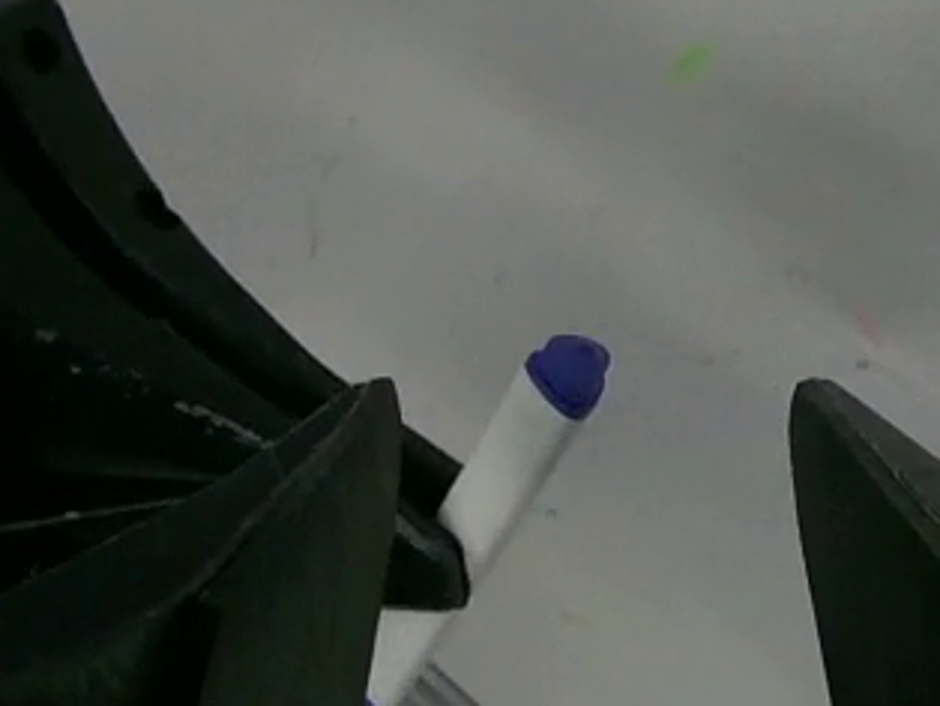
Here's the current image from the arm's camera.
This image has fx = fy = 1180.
Do you know how wide the dark blue cap at (570, 369) is (centimetres)? Looks like 1.2 centimetres.
